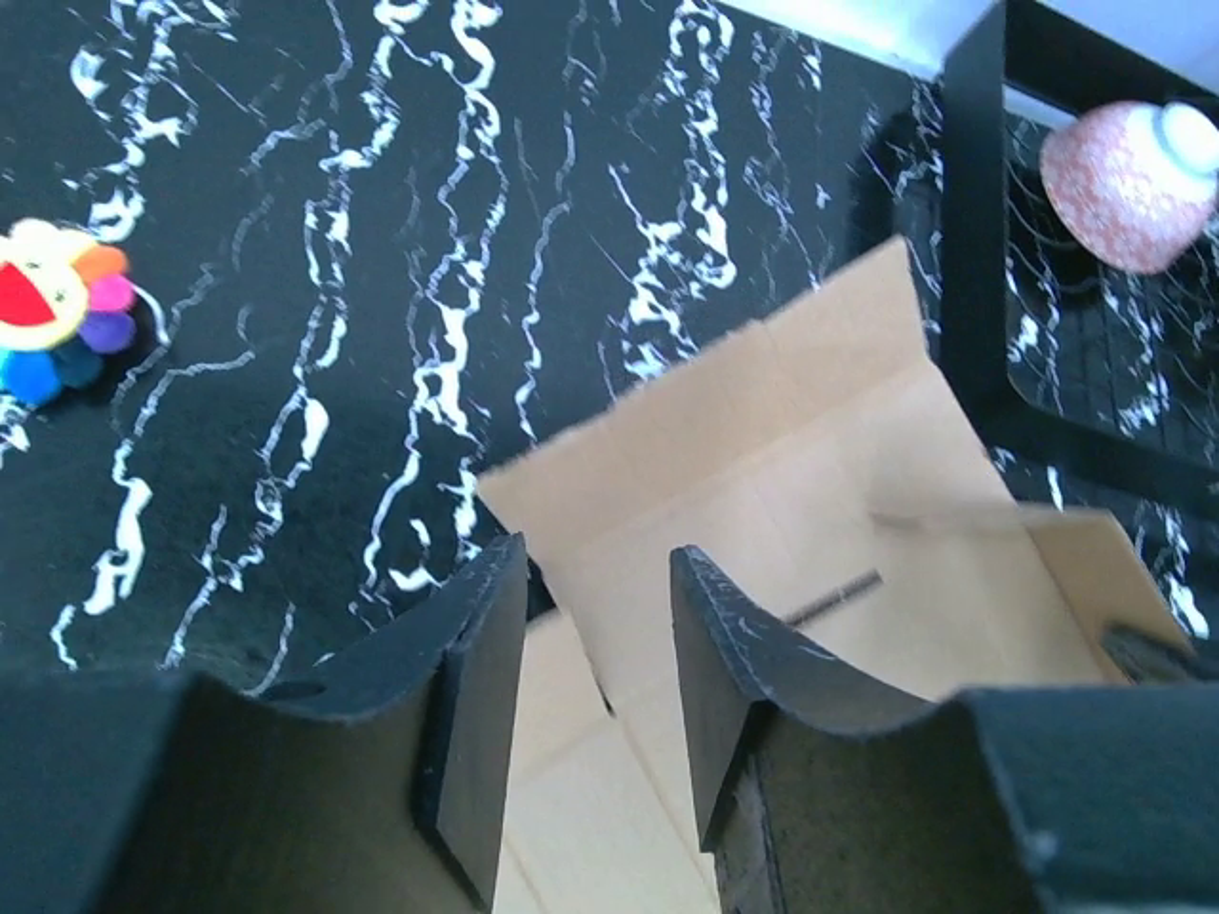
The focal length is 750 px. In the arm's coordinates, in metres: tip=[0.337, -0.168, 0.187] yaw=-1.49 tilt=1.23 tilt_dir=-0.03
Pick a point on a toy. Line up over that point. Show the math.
Toy: at (65, 286)
Where the gripper would land: (476, 648)
Gap right in the picture ≈ -0.170 m
Gap up in the picture ≈ 0.126 m
Picture right, in the arm's axes = (cos(yaw), sin(yaw)) = (cos(-1.49), sin(-1.49)) = (0.081, -0.997)
Picture up, in the arm's axes = (-sin(yaw), cos(yaw)) = (0.997, 0.081)
Move = gap right × picture right + gap up × picture up = -0.170 × (0.081, -0.997) + 0.126 × (0.997, 0.081) = (0.112, 0.180) m
New position = tip + move = (0.337, -0.168) + (0.112, 0.180) = (0.449, 0.012) m
Distance to move = √(0.112² + 0.180²) = 0.212 m
Lined up before the move (within 0.02 m)? 0.212 ≥ 0.02, so no
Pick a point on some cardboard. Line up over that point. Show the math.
Cardboard: at (810, 452)
Where the gripper would land: (476, 648)
Gap right in the picture ≈ 0.113 m
Gap up in the picture ≈ 0.072 m
Picture right, in the arm's axes = (cos(yaw), sin(yaw)) = (cos(-1.49), sin(-1.49)) = (0.081, -0.997)
Picture up, in the arm's axes = (-sin(yaw), cos(yaw)) = (0.997, 0.081)
Move = gap right × picture right + gap up × picture up = 0.113 × (0.081, -0.997) + 0.072 × (0.997, 0.081) = (0.081, -0.107) m
New position = tip + move = (0.337, -0.168) + (0.081, -0.107) = (0.418, -0.275) m
Distance to move = √(0.081² + (-0.107)²) = 0.134 m
Lined up before the move (within 0.02 m)? 0.134 ≥ 0.02, so no
